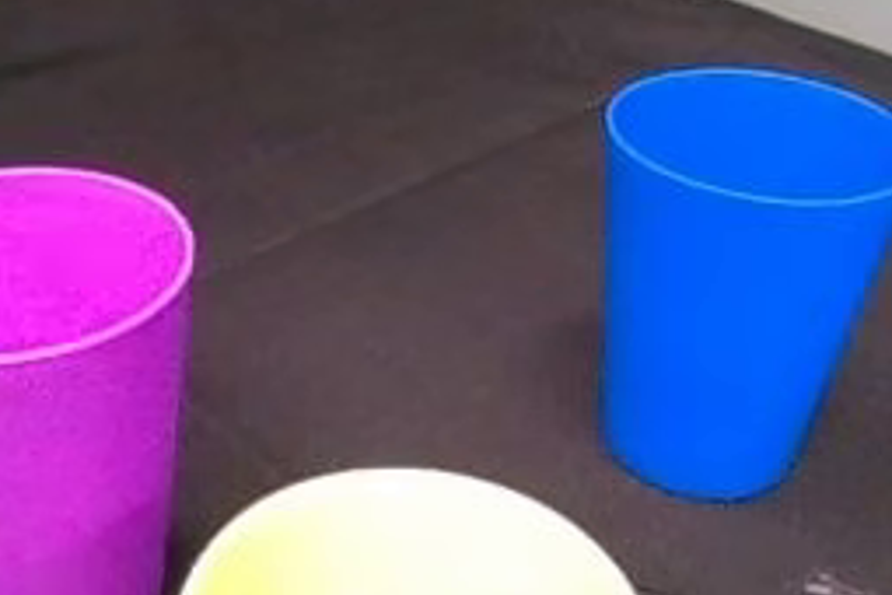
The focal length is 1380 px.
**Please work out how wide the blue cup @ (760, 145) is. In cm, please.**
5.2 centimeters

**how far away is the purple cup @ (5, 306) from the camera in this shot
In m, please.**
0.271 meters

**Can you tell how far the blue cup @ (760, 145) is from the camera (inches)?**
12.4 inches

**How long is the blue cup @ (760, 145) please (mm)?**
94 millimeters

